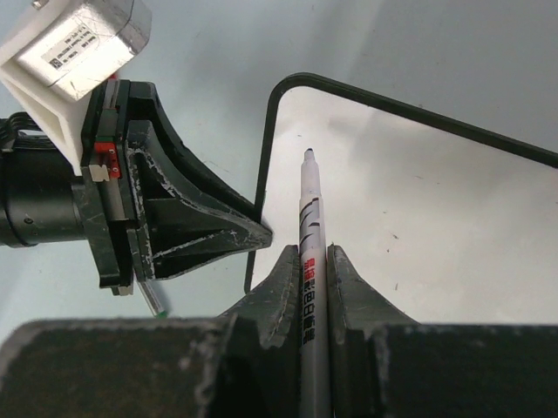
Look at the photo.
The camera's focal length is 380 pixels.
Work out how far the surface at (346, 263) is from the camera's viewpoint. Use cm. 11.6 cm
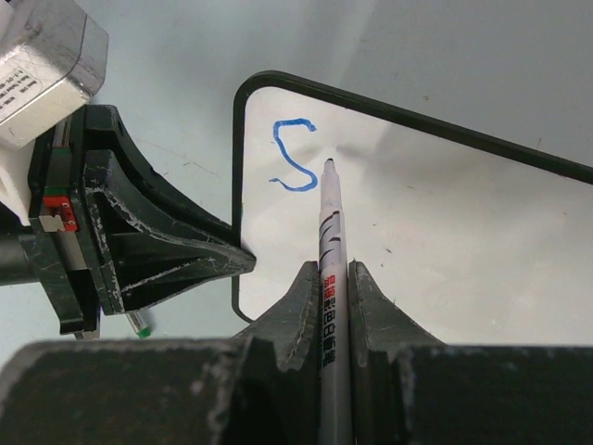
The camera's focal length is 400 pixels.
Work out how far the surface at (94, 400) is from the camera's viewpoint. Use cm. 3.3 cm
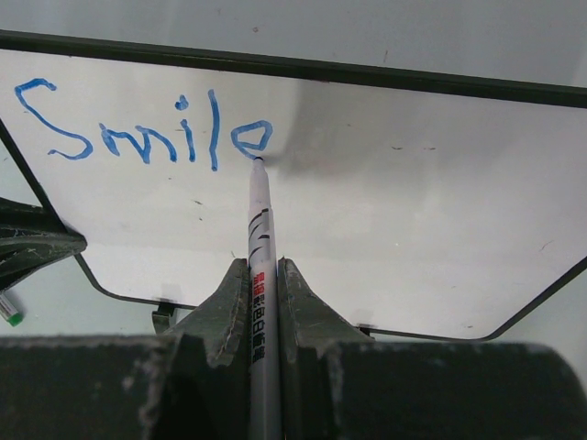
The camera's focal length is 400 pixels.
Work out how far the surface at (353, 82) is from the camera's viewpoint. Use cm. 14.9 cm
